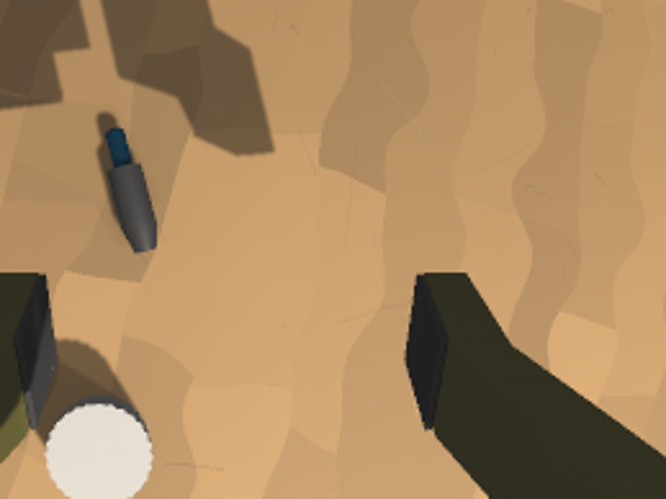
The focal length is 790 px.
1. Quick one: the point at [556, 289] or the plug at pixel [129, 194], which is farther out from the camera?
The point at [556, 289]
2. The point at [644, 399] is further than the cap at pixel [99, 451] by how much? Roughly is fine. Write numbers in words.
Six centimetres
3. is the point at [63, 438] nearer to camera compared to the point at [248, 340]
Yes
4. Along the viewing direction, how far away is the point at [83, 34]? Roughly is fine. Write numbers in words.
Twenty-one centimetres
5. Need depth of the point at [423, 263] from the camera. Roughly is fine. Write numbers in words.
Twenty-three centimetres
